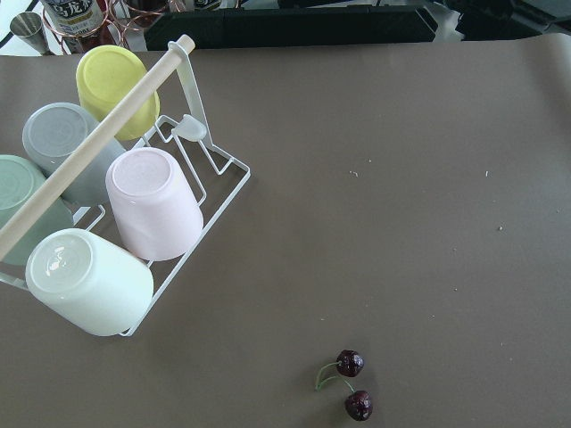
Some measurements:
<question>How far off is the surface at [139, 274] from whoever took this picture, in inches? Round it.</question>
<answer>14 in</answer>
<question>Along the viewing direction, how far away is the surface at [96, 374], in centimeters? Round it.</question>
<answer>42 cm</answer>
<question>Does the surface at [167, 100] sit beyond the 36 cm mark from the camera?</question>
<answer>Yes</answer>
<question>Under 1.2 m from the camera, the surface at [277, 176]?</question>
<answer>Yes</answer>
